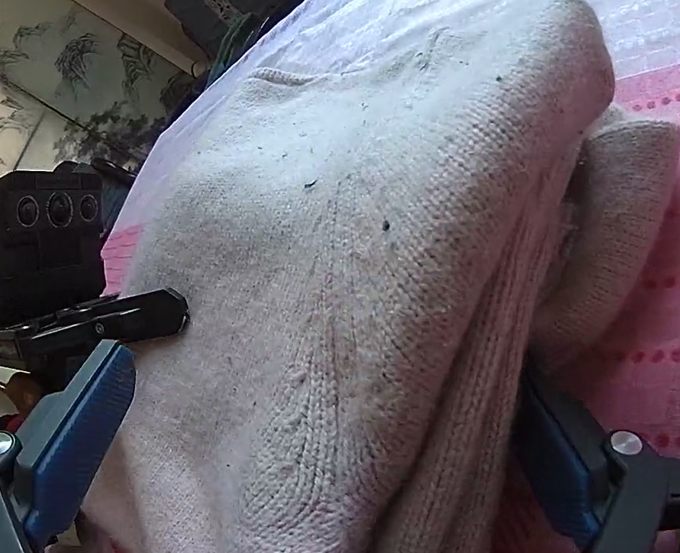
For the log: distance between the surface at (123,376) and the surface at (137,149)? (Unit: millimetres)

2193 mm

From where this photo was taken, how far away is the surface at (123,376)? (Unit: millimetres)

104 mm

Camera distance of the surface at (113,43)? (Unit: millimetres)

1824 mm

